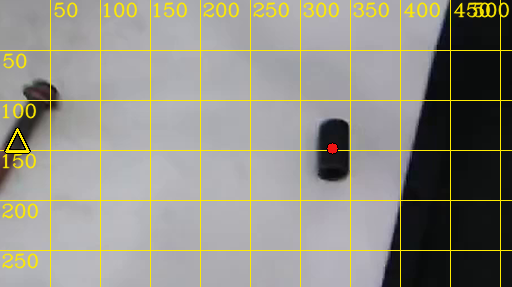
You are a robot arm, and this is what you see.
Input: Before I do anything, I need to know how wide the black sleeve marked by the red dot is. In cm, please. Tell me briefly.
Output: 1.8 cm
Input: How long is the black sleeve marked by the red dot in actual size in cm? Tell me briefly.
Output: Probably 3.6 cm.
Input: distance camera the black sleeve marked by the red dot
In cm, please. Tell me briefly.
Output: I'd estimate 31.2 cm.
